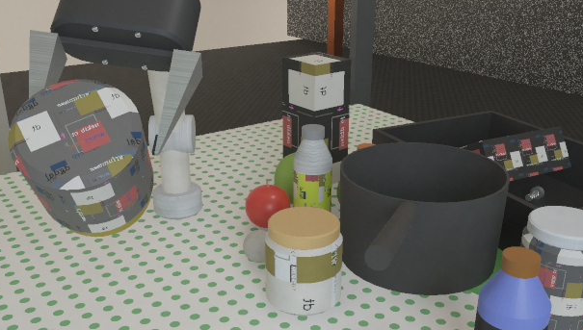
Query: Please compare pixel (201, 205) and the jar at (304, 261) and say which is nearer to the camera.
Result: the jar at (304, 261)
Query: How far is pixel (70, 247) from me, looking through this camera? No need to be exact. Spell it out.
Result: eighty centimetres
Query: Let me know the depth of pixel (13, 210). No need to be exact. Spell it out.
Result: ninety-one centimetres
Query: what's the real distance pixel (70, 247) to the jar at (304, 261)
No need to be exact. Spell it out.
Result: thirty-four centimetres
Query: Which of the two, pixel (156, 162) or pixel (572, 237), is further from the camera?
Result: pixel (156, 162)
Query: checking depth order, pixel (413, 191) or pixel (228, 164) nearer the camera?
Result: pixel (413, 191)
